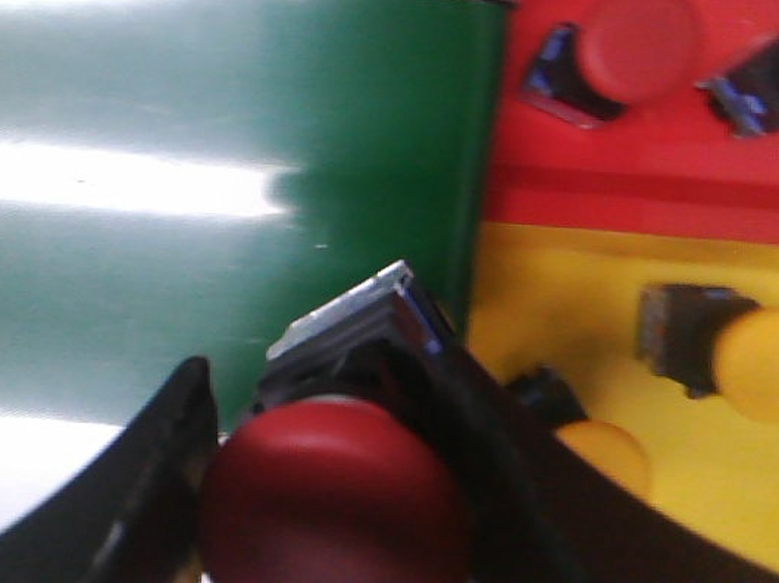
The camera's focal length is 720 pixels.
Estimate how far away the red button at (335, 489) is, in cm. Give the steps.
Real size ≈ 3.2 cm
Opposite edges: (205, 489), (460, 489)
Apparent size = 460 − 205 = 255 px
Distance = focal length × real size ÷ apparent size = 720 × 3.2 ÷ 255 = 9.0 cm
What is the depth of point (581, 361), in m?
0.304
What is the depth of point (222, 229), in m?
0.238
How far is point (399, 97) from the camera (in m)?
0.235
